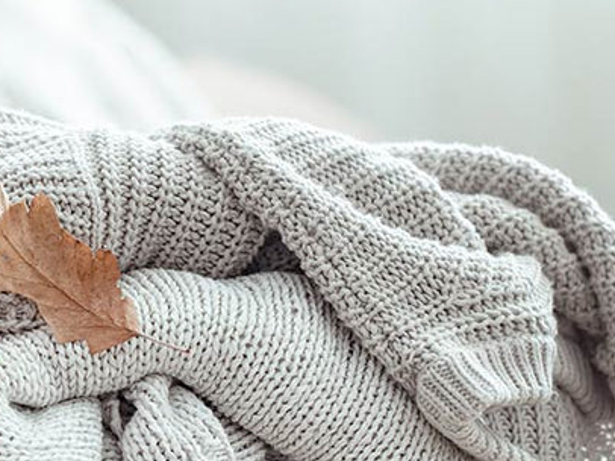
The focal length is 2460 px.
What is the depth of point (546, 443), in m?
1.19
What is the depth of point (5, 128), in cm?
115.2
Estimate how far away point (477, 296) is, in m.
1.13
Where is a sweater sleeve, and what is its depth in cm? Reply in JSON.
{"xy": [394, 263], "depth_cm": 113.4}
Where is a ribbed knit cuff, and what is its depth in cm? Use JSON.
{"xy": [483, 379], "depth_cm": 111.0}
